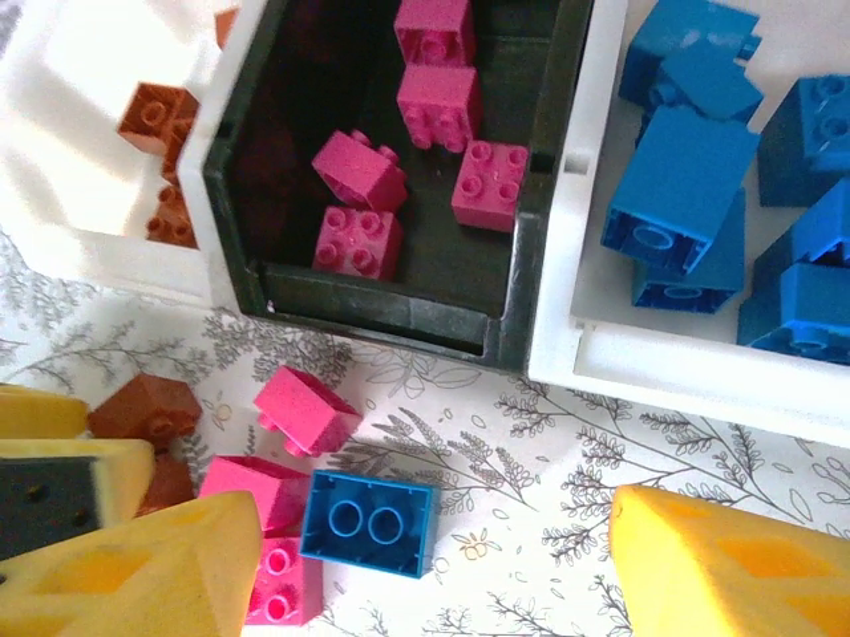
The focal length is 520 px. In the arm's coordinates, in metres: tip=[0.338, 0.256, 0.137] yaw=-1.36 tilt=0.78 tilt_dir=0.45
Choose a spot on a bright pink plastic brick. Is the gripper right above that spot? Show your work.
Bright pink plastic brick: pixel (492, 175)
Going straight down, the gripper lands at: (502, 500)
Gap right in the picture ≈ 0.006 m
Gap up in the picture ≈ 0.130 m
Picture right, in the arm's axes = (cos(yaw), sin(yaw)) = (cos(-1.36), sin(-1.36)) = (0.209, -0.978)
Picture up, in the arm's axes = (-sin(yaw), cos(yaw)) = (0.978, 0.209)
Move = gap right × picture right + gap up × picture up = 0.006 × (0.209, -0.978) + 0.130 × (0.978, 0.209) = (0.128, 0.021) m
New position = tip + move = (0.338, 0.256) + (0.128, 0.021) = (0.466, 0.277) m
Length of the move = √(0.128² + 0.021²) = 0.130 m
Lined up (within 0.02 m)? 0.130 ≥ 0.02, so no
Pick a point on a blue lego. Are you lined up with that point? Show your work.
Blue lego: pixel (369, 523)
Going straight down, the gripper lands at: (502, 500)
Gap right in the picture ≈ -0.047 m
Gap up in the picture ≈ -0.007 m
Picture right, in the arm's axes = (cos(yaw), sin(yaw)) = (cos(-1.36), sin(-1.36)) = (0.209, -0.978)
Picture up, in the arm's axes = (-sin(yaw), cos(yaw)) = (0.978, 0.209)
Move = gap right × picture right + gap up × picture up = -0.047 × (0.209, -0.978) + (-0.007) × (0.978, 0.209) = (-0.017, 0.045) m
New position = tip + move = (0.338, 0.256) + (-0.017, 0.045) = (0.321, 0.301) m
Length of the move = √((-0.017)² + 0.045²) = 0.048 m
Lined up (within 0.02 m)? 0.048 ≥ 0.02, so no
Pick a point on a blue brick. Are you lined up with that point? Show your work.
Blue brick: pixel (688, 165)
Going straight down, the gripper lands at: (502, 500)
Gap right in the picture ≈ 0.070 m
Gap up in the picture ≈ 0.097 m
Picture right, in the arm's axes = (cos(yaw), sin(yaw)) = (cos(-1.36), sin(-1.36)) = (0.209, -0.978)
Picture up, in the arm's axes = (-sin(yaw), cos(yaw)) = (0.978, 0.209)
Move = gap right × picture right + gap up × picture up = 0.070 × (0.209, -0.978) + 0.097 × (0.978, 0.209) = (0.109, -0.048) m
New position = tip + move = (0.338, 0.256) + (0.109, -0.048) = (0.447, 0.208) m
Length of the move = √(0.109² + (-0.048)²) = 0.119 m
Lined up (within 0.02 m)? 0.119 ≥ 0.02, so no
